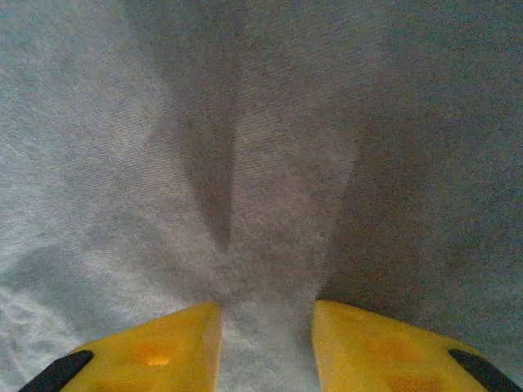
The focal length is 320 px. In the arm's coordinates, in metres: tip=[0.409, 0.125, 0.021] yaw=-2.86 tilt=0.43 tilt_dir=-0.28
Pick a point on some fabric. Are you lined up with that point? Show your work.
Fabric: at (262, 158)
Where the gripper would land: (273, 310)
Offset right in the image ≈ -0.001 m
Offset up in the image ≈ 0.046 m
Image right, in the arm's axes = (cos(yaw), sin(yaw)) = (cos(-2.86), sin(-2.86)) = (-0.961, -0.278)
Image up, in the arm's axes = (-sin(yaw), cos(yaw)) = (0.278, -0.961)
Move = offset right × image right + offset up × image up = -0.001 × (-0.961, -0.278) + 0.046 × (0.278, -0.961) = (0.014, -0.044) m
Goal = tip + move = (0.409, 0.125) + (0.014, -0.044) = (0.423, 0.081) m
Length of the move = √(0.014² + (-0.044)²) = 0.046 m
Lined up (within 0.02 m)? 0.046 ≥ 0.02, so no
